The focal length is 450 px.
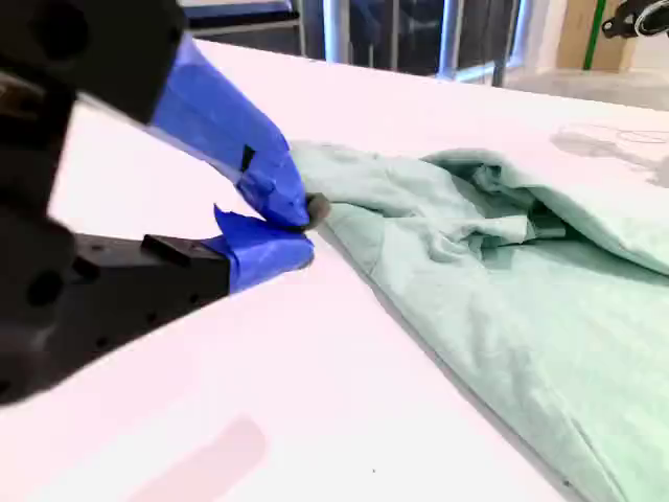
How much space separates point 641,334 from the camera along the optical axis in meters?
0.19

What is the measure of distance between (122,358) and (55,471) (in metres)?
0.05

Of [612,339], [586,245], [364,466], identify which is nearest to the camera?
[364,466]

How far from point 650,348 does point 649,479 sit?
2.56 inches

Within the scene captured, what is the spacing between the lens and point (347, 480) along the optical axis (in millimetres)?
136

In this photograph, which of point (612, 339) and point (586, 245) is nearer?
point (612, 339)

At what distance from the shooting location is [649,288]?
0.22 m

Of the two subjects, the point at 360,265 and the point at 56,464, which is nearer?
the point at 56,464

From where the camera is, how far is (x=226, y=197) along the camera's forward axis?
31.0 cm

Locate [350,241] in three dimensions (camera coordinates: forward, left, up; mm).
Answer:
(249, 4, 1)

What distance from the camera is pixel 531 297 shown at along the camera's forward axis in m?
0.21

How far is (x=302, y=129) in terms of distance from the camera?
1.531 feet

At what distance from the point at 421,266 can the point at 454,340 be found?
0.05 m

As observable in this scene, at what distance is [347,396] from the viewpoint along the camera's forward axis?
16.1cm

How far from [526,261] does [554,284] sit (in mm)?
22

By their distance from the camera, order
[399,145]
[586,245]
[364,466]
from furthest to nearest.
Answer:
[399,145] → [586,245] → [364,466]

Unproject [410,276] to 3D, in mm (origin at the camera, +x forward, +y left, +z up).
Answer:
(218, -26, -19)

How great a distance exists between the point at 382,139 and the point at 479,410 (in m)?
0.33

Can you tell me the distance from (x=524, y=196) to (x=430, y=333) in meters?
0.13

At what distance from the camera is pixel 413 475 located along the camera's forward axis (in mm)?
137

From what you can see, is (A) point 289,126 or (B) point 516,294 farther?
(A) point 289,126

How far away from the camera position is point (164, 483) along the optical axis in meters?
0.14

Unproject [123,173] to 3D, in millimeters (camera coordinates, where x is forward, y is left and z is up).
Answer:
(347, 178, 58)
